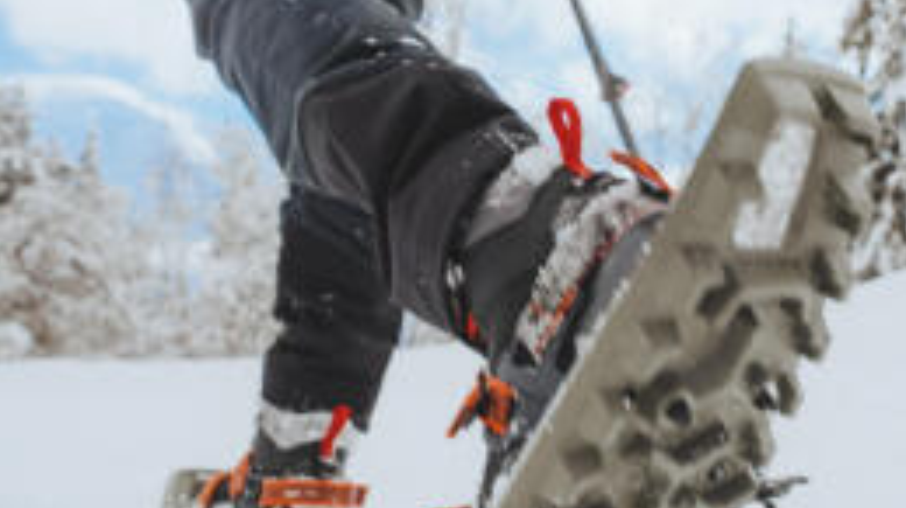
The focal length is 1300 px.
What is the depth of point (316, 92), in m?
0.921
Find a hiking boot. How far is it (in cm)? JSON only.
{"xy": [547, 278], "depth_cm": 81.0}
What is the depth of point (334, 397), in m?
1.496
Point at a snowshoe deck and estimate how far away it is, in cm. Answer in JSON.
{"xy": [659, 404], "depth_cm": 74.5}
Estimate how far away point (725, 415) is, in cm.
76.3
